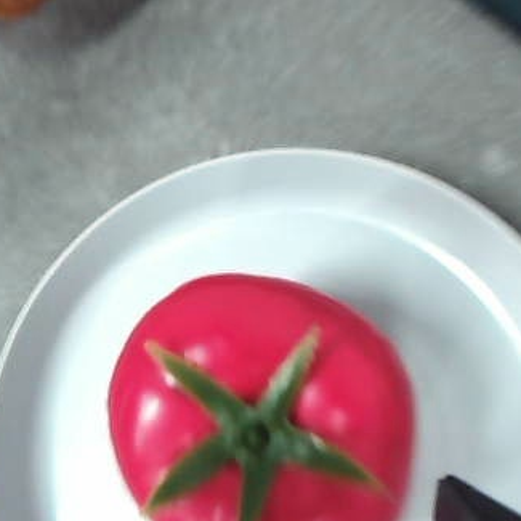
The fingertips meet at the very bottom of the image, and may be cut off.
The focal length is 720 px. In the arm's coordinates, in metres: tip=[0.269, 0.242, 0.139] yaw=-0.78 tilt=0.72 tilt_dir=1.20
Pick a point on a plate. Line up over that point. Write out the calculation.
Plate: pixel (505, 331)
Going straight down, the gripper lands at: (261, 510)
Error right in the image: about 0.059 m
Error up in the image: about 0.053 m
Image right, in the arm's axes = (cos(yaw), sin(yaw)) = (cos(-0.78), sin(-0.78)) = (0.711, -0.703)
Image up, in the arm's axes = (-sin(yaw), cos(yaw)) = (0.703, 0.711)
Move = error right * image right + error up * image up = 0.059 * (0.711, -0.703) + 0.053 * (0.703, 0.711) = (0.079, -0.004) m
New position = tip + move = (0.269, 0.242) + (0.079, -0.004) = (0.348, 0.238) m
Distance to move = sqrt(0.079^2 + (-0.004)^2) = 0.079 m
Lined up already (within 0.02 m)? 0.079 >= 0.02, so no
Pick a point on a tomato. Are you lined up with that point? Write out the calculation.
Tomato: pixel (262, 424)
Going straight down, the gripper lands at: (261, 510)
Error right in the image: about 0.000 m
Error up in the image: about 0.020 m
Image right, in the arm's axes = (cos(yaw), sin(yaw)) = (cos(-0.78), sin(-0.78)) = (0.711, -0.703)
Image up, in the arm's axes = (-sin(yaw), cos(yaw)) = (0.703, 0.711)
Move = error right * image right + error up * image up = 0.000 * (0.711, -0.703) + 0.020 * (0.703, 0.711) = (0.014, 0.014) m
New position = tip + move = (0.269, 0.242) + (0.014, 0.014) = (0.283, 0.256) m
Distance to move = sqrt(0.014^2 + 0.014^2) = 0.01980 m
Lined up (within 0.02 m)? 0.01980 < 0.02, so yes
